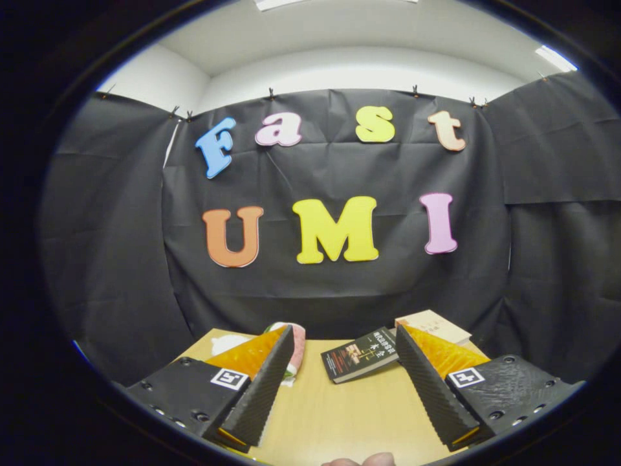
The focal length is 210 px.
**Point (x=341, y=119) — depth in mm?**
865 mm.

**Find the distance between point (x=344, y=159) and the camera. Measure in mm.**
867 mm.

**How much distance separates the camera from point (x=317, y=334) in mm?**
866 mm.

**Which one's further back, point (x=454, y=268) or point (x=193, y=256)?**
Point (x=193, y=256).

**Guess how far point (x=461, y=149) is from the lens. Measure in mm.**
777 mm.

